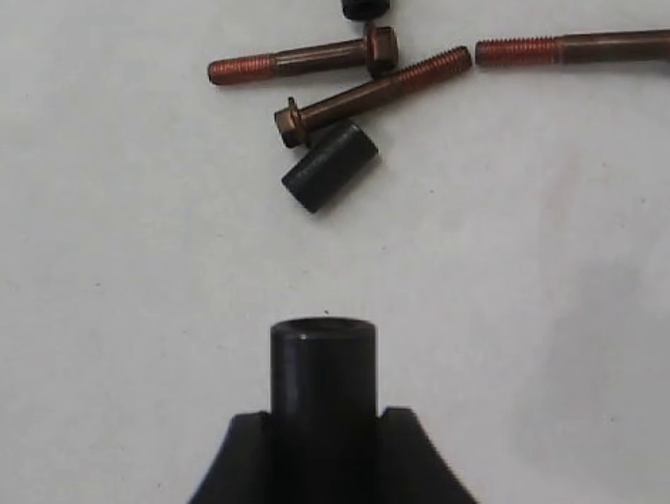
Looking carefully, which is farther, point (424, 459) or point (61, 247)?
point (61, 247)

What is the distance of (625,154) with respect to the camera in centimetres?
23.0

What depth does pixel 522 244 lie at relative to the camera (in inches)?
9.23

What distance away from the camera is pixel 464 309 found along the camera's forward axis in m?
0.24

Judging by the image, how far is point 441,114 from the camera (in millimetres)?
244

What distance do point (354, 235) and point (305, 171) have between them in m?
0.03

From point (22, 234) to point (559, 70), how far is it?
0.21m

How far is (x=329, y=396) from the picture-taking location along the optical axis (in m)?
0.11

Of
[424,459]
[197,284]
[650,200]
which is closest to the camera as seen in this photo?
[424,459]

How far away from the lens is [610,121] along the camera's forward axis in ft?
0.76

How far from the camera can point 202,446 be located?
0.25 m

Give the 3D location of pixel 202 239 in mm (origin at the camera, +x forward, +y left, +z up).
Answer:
(259, 49, 4)

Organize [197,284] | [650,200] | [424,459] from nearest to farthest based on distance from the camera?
[424,459], [650,200], [197,284]

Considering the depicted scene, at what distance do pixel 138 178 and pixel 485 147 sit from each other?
12.9 centimetres

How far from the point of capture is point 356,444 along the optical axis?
10.8cm

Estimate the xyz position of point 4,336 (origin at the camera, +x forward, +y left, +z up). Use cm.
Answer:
(27.3, 12.9, -3.3)

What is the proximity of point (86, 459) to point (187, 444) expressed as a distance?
41 millimetres

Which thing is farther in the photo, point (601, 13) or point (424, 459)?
point (601, 13)

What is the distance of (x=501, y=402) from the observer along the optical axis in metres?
0.23

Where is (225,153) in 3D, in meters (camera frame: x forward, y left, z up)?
(0.260, 0.041, 0.037)

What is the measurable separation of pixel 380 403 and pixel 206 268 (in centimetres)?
7.9

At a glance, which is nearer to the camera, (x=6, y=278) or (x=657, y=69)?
(x=657, y=69)

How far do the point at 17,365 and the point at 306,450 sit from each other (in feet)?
0.66
